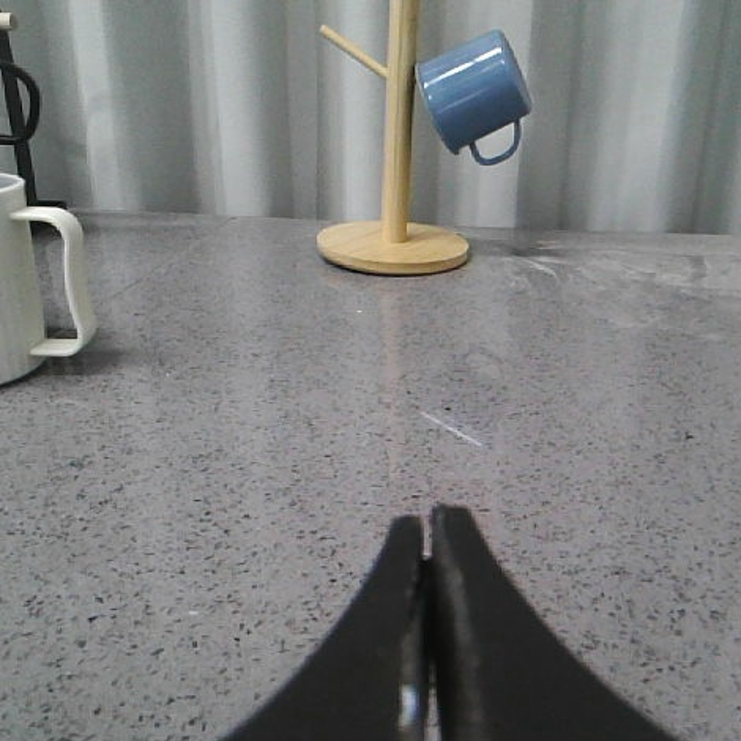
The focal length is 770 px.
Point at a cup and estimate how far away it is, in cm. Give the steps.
Position in the image: (472, 87)
Opposite edges: (433, 124), (524, 83)
Size in pixels = √((524 - 433)² + (124 - 83)²) = 100 px
True size ≈ 7.1 cm
Depth = focal length · true size / size in pixels = 770 · 7.1 / 100 = 54.7 cm
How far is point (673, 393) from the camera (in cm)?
41.0
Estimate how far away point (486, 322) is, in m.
0.507
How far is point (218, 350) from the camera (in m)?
0.447
